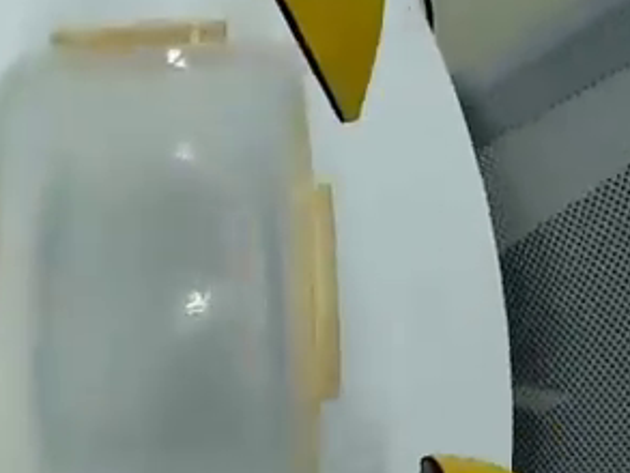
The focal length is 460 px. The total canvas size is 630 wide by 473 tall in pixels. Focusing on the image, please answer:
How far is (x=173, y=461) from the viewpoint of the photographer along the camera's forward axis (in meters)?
0.168

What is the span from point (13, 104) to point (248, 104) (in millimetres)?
122

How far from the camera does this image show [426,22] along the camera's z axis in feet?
0.850

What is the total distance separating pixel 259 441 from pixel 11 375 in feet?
0.370

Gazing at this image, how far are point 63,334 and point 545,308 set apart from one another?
0.811 ft

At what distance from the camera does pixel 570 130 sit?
0.213 meters

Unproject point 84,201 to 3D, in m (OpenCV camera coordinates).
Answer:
(-0.103, -0.017, 0.187)

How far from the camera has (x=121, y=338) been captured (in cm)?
17.6

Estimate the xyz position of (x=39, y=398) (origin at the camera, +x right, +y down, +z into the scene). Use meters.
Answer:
(-0.115, 0.071, 0.161)

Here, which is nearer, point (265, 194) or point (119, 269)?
point (119, 269)

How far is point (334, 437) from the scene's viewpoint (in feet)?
0.605

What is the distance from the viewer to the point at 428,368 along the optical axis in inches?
7.93

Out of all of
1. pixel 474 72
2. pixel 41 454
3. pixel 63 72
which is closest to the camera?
pixel 41 454

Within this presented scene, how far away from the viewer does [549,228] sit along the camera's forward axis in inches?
9.10

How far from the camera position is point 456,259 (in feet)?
0.716

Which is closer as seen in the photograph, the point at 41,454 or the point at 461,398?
the point at 41,454

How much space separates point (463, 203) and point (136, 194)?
0.526 feet

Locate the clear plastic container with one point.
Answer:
(142, 314)
